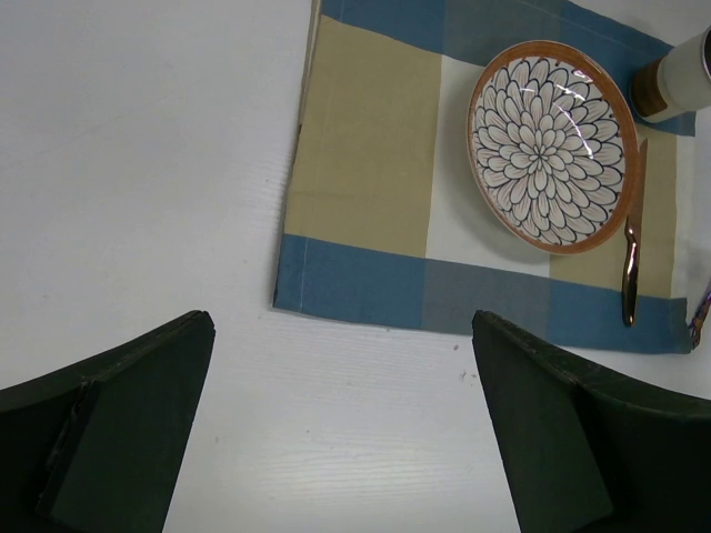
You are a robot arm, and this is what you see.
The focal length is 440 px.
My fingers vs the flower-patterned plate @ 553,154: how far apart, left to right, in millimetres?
right: 205
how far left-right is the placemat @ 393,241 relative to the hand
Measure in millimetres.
right: 37
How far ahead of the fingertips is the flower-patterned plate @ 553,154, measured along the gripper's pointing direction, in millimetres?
287
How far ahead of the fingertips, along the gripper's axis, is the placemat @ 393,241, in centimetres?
18.1
